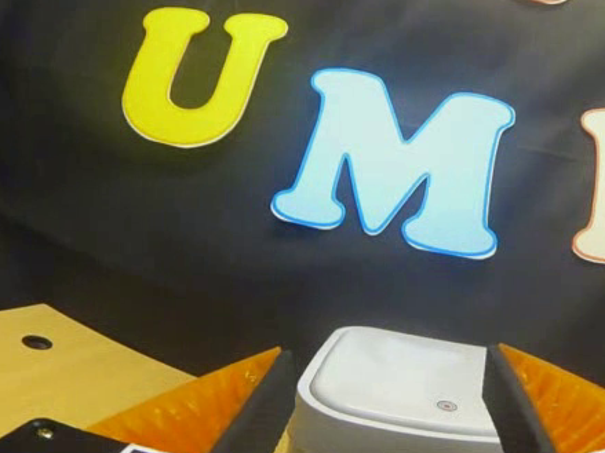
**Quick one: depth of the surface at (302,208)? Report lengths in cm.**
68.2 centimeters

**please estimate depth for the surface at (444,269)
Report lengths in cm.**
63.2 centimeters

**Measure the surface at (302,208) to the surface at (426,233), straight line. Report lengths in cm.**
19.4 centimeters

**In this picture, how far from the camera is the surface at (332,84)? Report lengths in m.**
0.684 meters

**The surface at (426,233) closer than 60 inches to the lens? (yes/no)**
yes

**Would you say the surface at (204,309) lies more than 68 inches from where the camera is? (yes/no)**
no

